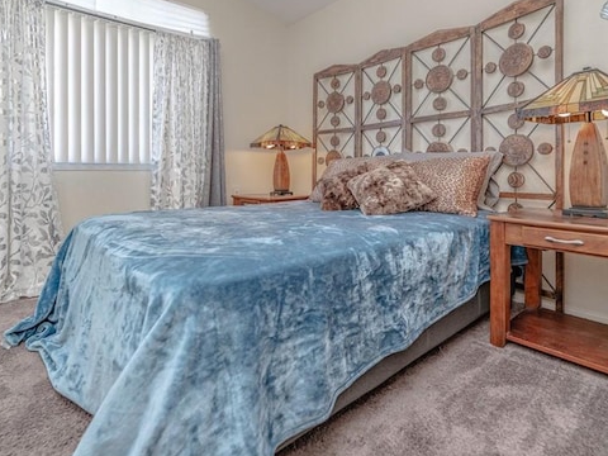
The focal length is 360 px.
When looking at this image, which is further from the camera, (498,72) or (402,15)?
(402,15)

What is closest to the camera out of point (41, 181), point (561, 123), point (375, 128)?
point (561, 123)

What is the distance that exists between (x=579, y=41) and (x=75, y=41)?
349cm

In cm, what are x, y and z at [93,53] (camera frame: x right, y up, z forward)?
(-169, 140, 285)

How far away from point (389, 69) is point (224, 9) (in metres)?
1.82

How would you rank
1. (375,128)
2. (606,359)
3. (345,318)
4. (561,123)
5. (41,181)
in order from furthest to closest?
1. (375,128)
2. (41,181)
3. (561,123)
4. (606,359)
5. (345,318)

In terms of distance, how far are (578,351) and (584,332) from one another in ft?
0.90

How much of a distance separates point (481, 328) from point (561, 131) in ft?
4.11

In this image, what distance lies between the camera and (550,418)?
1.29m

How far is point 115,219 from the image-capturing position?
1759 millimetres

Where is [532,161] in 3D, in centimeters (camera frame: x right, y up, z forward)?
(145, 43, 227)

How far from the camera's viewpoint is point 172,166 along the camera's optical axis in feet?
10.8

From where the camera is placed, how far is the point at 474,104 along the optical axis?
248 cm

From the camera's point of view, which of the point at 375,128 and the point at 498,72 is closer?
the point at 498,72

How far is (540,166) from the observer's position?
224cm

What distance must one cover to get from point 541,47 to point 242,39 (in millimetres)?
2754

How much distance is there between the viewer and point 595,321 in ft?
6.87

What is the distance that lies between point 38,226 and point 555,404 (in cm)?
321

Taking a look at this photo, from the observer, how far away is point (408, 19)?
288cm

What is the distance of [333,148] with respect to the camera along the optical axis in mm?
3540

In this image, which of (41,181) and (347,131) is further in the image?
(347,131)

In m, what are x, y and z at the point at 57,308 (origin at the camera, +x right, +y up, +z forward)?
(-1.24, -0.40, 1.85)

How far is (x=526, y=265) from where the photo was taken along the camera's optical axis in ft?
7.12
